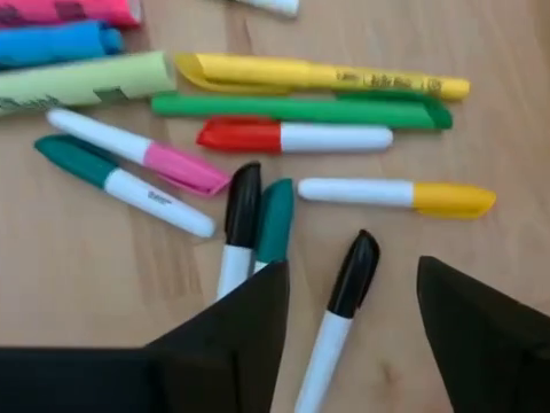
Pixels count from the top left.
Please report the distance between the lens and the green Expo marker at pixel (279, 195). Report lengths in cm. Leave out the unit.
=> 16.2
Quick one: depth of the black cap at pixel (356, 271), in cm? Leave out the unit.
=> 15.8
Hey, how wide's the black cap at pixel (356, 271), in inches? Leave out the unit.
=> 0.6
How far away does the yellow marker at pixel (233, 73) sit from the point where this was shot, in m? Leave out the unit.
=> 0.167
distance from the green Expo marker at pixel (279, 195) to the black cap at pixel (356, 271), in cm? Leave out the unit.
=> 4.7
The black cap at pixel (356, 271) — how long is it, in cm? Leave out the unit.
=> 3.6
